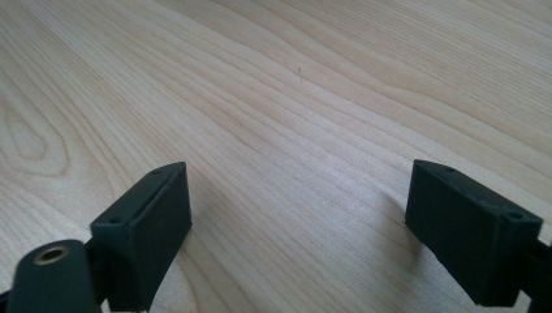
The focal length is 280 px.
estimated depth of the surface at column 205, row 217 (cm)	10
straight-line distance the surface at column 461, row 119 to the surface at column 205, row 217 (cm)	12
the surface at column 167, row 210 distance from viewpoint (cm)	7
